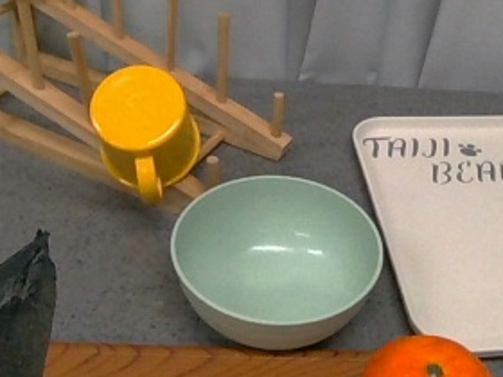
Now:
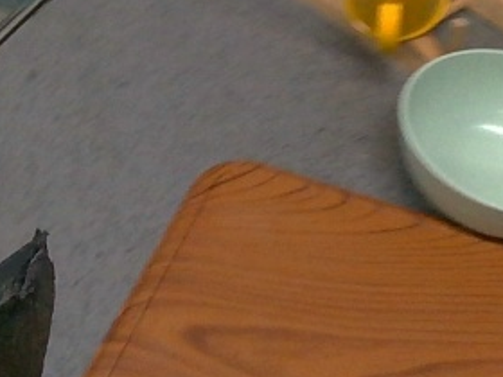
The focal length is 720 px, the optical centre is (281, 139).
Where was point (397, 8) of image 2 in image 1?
[150, 160]
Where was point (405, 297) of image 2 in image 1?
out of view
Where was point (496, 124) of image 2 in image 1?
[264, 244]
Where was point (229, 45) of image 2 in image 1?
out of view
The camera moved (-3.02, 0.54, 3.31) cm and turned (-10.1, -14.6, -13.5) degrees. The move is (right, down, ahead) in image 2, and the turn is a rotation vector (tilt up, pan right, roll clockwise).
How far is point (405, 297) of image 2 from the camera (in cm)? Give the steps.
Match in image 1: out of view, so can't triangulate
Depth by eye ≈ 38.8 cm
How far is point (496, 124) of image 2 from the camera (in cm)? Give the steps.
Match in image 1: (264, 244)
Lens distortion: small
Without the rotation = (264, 244) rotated by (10.1, 14.6, 13.5) degrees = (439, 133)
Disparity in x = 439 − 496 = -57 px
Pixels from centre = 439 − 281 = 158 px
Depth = (focal length × move right − pixels from centre × move ahead) ÷ disparity = (720 × (-3.02) − 158 × 3.31) ÷ (-57) = (-2174.4 − 522.98) ÷ (-57) = -2697.38 ÷ (-57) = 47.3 cm
